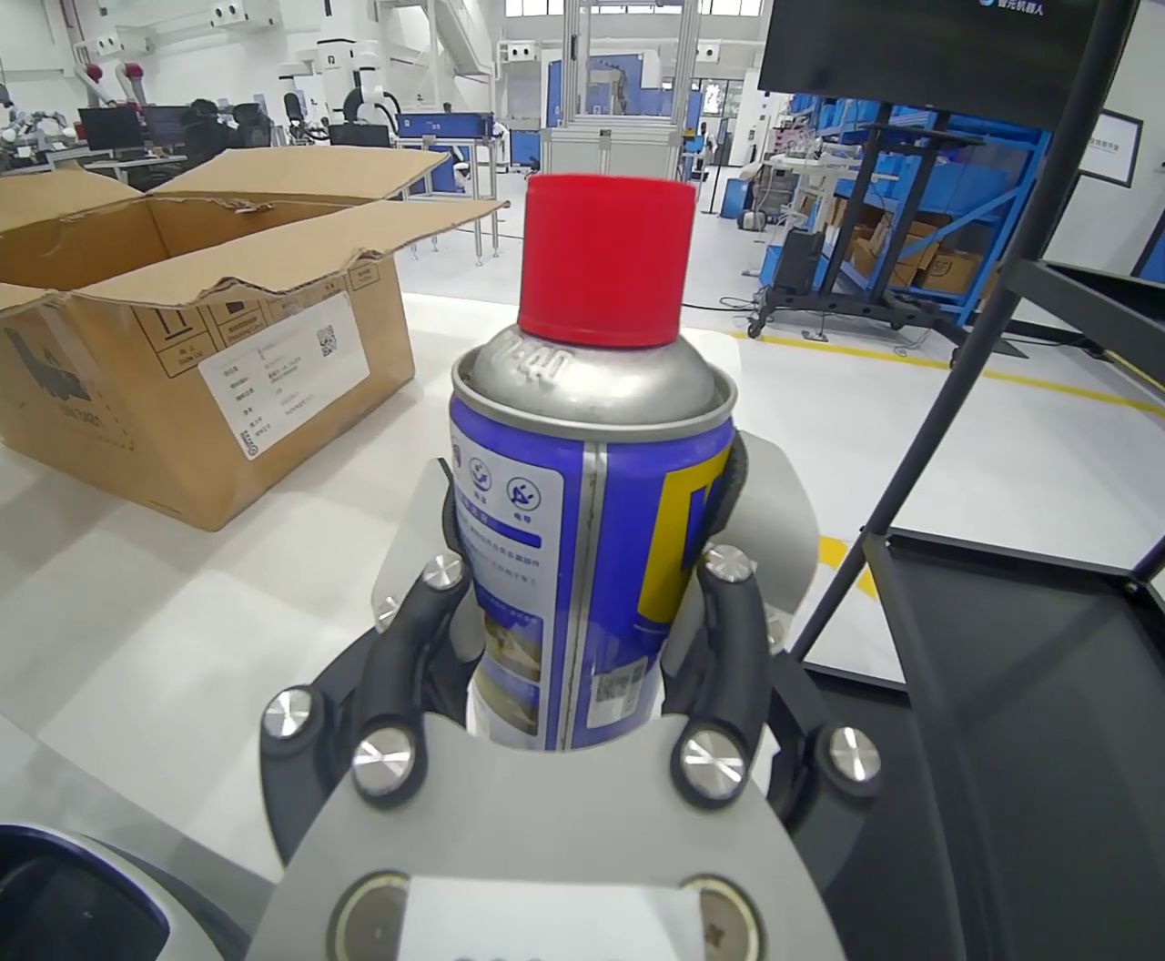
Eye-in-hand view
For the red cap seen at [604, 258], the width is 3.1 centimeters.
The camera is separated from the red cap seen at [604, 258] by 7.7 centimeters.
